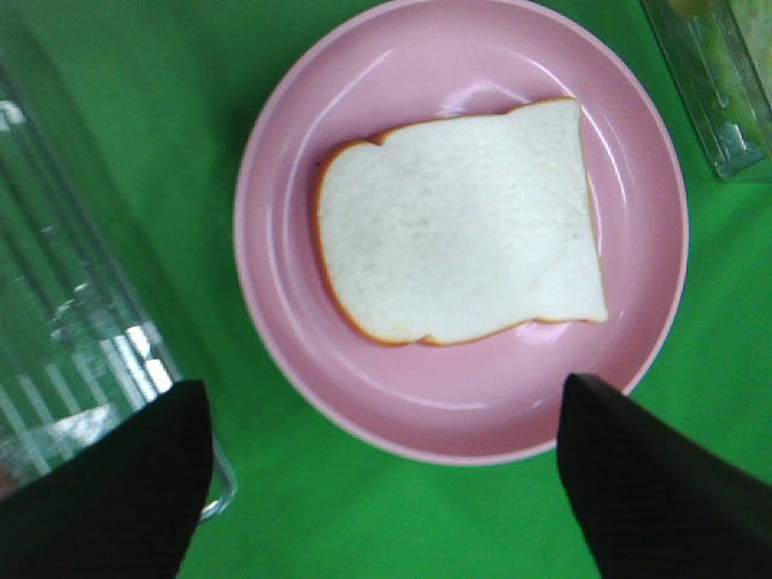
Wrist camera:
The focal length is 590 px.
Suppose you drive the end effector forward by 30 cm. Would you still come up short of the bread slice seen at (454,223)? no
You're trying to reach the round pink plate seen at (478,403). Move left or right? Pretty sure it's right.
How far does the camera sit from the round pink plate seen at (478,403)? Its depth is about 28.7 cm.
